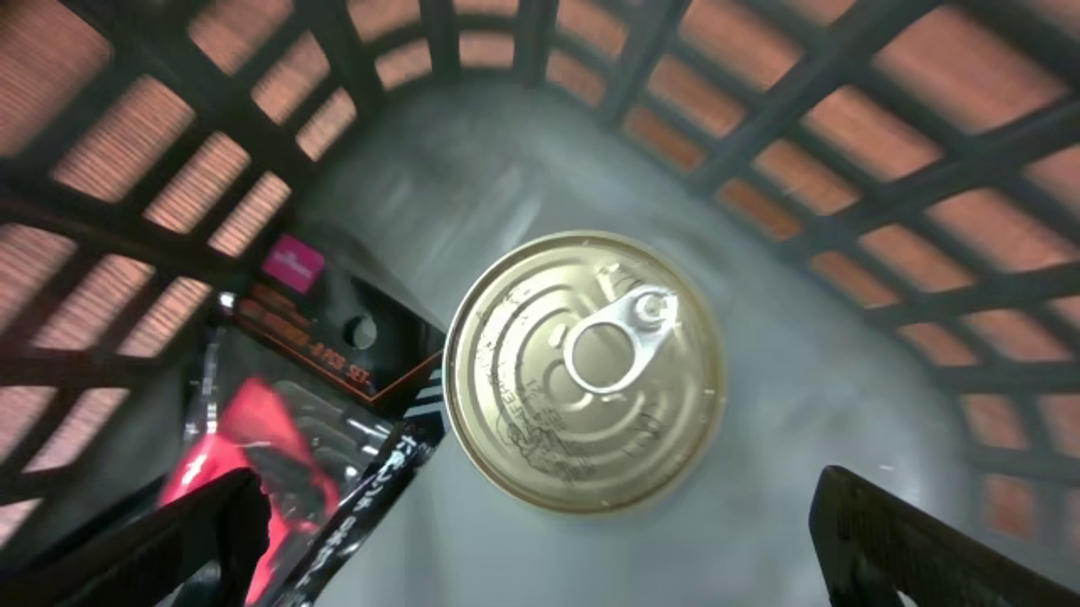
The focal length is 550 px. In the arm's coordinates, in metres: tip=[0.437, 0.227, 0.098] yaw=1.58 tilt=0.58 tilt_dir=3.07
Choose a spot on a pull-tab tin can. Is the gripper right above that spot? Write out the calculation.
Pull-tab tin can: at (583, 368)
Spot straight below the gripper: (523, 440)
Offset right in the image ~ 0.018 m
Offset up in the image ~ 0.023 m
Image right, in the arm's axes = (cos(yaw), sin(yaw)) = (cos(1.58), sin(1.58)) = (-0.009, 1.000)
Image up, in the arm's axes = (-sin(yaw), cos(yaw)) = (-1.000, -0.009)
Move = offset right * image right + offset up * image up = 0.018 * (-0.009, 1.000) + 0.023 * (-1.000, -0.009) = (-0.023, 0.018) m
Goal = tip + move = (0.437, 0.227) + (-0.023, 0.018) = (0.414, 0.245) m
Distance to move = sqrt((-0.023)**2 + 0.018**2) = 0.029 m
Lined up (within 0.02 m)? 0.029 >= 0.02, so no
